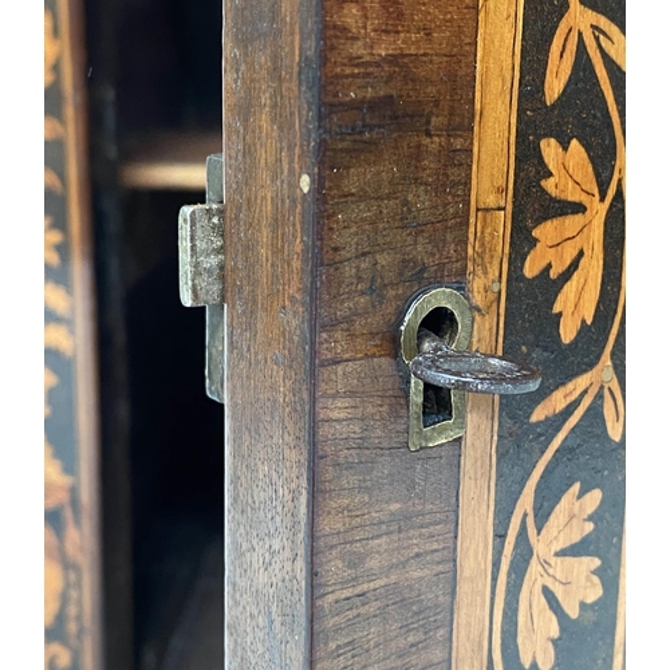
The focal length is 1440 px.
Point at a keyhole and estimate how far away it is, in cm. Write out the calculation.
Pixel: (430, 391)
Opposite edges: (433, 425), (441, 307)
Apparent span = sqrt((441 - 433)^2 + (425 - 307)^2) = 118 px
Physical span ≈ 2.9 cm
Distance from the camera = focal length * physical span / apparent span = 1440 * 2.9 / 118 = 35.4 cm
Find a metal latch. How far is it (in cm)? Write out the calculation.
Pixel: (205, 272)
Opposite edges: (208, 157), (213, 398)
Apparent span = sqrt((213 - 208)^2 + (398 - 157)^2) = 241 px
Physical span ≈ 6.0 cm
Distance from the camera = focal length * physical span / apparent span = 1440 * 6.0 / 241 = 35.9 cm
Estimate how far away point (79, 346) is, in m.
0.41
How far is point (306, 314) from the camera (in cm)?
32.9
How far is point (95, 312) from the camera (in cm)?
40.8
